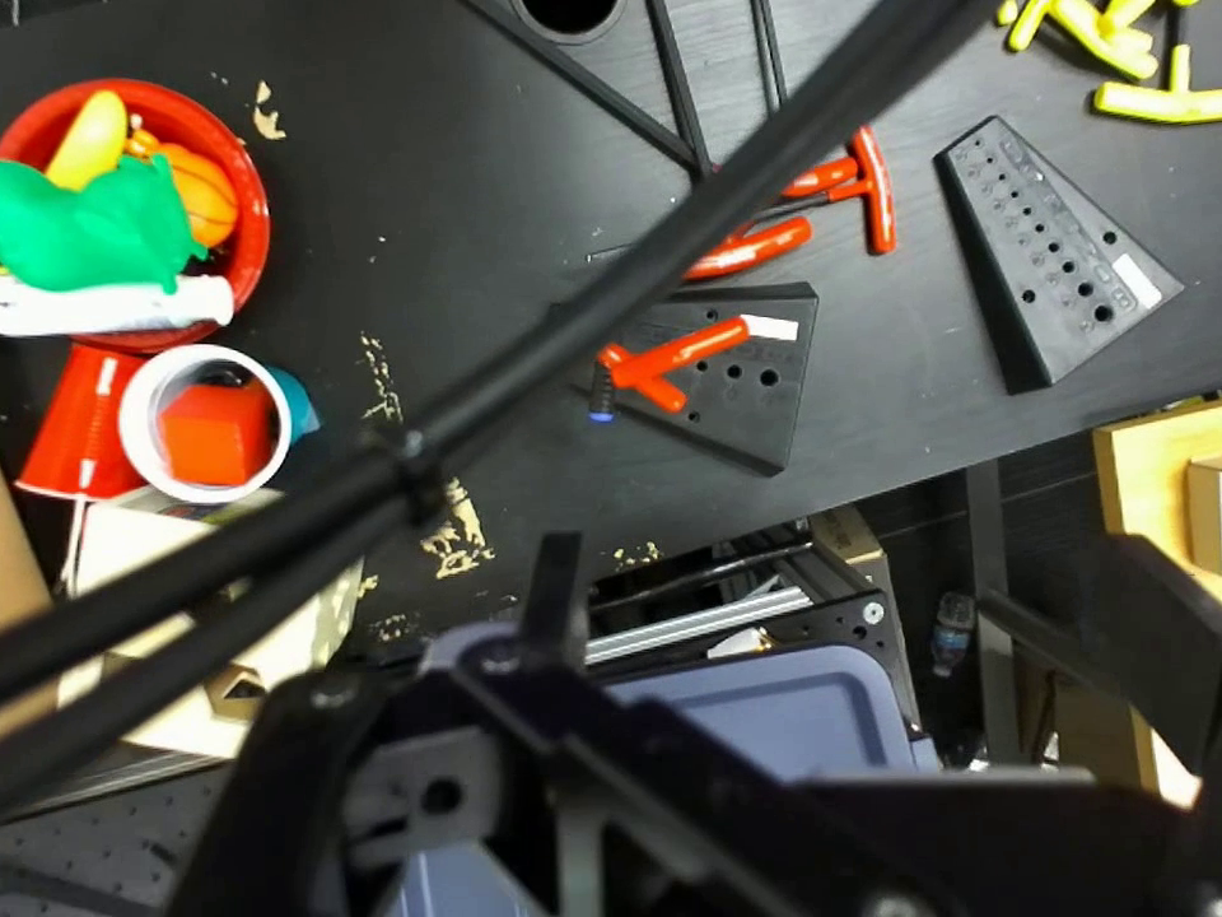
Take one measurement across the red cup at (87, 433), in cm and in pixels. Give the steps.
Real size ≈ 10.2 cm
Opposite edges: (76, 500), (103, 347)
Apparent size = √((103 − 76)² + (500 − 347)²) = 155 px
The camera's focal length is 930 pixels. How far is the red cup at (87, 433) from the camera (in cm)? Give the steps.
Depth = focal length × real size / apparent size = 930 × 10.2 / 155 = 61.2 cm
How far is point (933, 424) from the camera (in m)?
0.755
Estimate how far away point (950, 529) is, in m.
1.556
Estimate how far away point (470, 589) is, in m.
0.729
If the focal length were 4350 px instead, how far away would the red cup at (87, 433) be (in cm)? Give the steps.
Depth = focal length × real size / apparent size = 4350 × 10.2 / 155 = 286.3 cm
